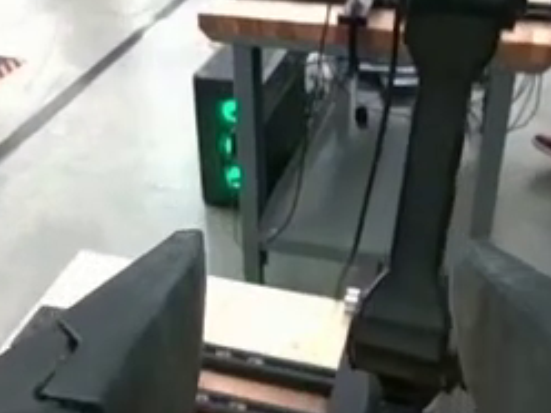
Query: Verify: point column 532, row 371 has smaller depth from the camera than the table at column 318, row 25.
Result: yes
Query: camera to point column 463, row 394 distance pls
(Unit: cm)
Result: roughly 65 cm
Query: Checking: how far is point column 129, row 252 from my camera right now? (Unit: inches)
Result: roughly 91 in
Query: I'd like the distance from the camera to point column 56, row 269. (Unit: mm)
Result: roughly 2253 mm
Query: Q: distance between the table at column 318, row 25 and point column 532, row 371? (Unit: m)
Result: roughly 1.53 m
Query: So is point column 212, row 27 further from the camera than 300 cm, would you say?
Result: no
